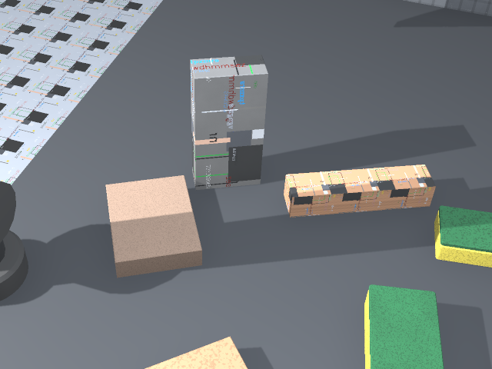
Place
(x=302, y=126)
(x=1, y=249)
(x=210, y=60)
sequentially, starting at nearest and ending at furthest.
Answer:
(x=1, y=249) → (x=210, y=60) → (x=302, y=126)

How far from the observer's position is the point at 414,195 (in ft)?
2.894

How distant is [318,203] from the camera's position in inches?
34.09

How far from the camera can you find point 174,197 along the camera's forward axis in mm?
855

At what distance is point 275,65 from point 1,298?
1.883 feet

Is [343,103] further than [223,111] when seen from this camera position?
Yes

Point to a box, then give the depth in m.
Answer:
(227, 120), 0.835 m

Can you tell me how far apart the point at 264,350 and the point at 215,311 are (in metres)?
0.071

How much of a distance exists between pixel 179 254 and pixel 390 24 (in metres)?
0.659

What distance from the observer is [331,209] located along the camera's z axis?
2.878 ft

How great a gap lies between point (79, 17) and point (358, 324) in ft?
7.893

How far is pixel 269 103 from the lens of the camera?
1048 millimetres

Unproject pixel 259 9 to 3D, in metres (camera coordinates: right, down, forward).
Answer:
(0.024, -0.313, 1.250)

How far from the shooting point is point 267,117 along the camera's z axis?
1024 mm

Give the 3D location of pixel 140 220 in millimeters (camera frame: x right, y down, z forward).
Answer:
(-125, 42, 825)

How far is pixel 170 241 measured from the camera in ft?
2.631

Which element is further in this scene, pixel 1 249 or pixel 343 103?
pixel 343 103

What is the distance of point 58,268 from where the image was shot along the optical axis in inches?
31.60
